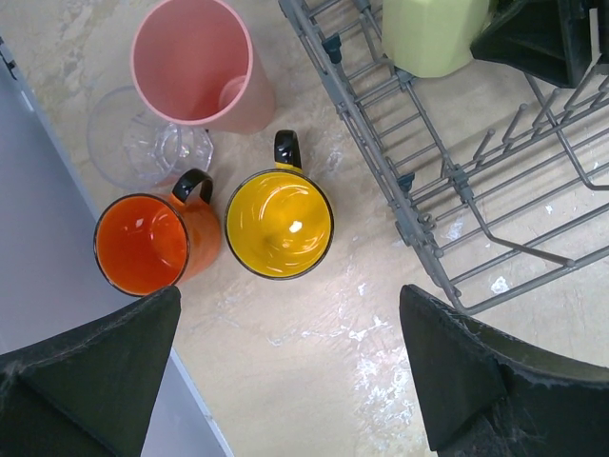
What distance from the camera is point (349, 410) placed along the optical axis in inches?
15.43

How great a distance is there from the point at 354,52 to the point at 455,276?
0.238m

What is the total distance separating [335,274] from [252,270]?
0.108 meters

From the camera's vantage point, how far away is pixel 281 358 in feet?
1.299

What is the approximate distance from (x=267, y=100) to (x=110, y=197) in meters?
0.214

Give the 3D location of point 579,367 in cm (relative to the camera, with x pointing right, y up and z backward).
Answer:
(5.0, -2.5, -6.7)

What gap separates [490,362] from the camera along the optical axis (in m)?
0.077

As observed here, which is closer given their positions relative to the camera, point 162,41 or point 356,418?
point 162,41

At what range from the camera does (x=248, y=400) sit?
1.332 feet

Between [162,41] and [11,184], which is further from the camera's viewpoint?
[11,184]

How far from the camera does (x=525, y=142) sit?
34.1 cm

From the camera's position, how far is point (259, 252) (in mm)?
339

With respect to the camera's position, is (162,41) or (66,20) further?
(66,20)

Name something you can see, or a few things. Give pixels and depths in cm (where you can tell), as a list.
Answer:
- clear glass (143, 148)
- pink tumbler (190, 62): 30.3 cm

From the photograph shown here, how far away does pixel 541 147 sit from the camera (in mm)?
341

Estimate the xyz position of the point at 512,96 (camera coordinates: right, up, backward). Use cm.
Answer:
(18.9, 12.6, -34.0)

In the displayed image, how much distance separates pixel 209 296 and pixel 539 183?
1.142 feet

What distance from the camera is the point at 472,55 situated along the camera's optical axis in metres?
0.278
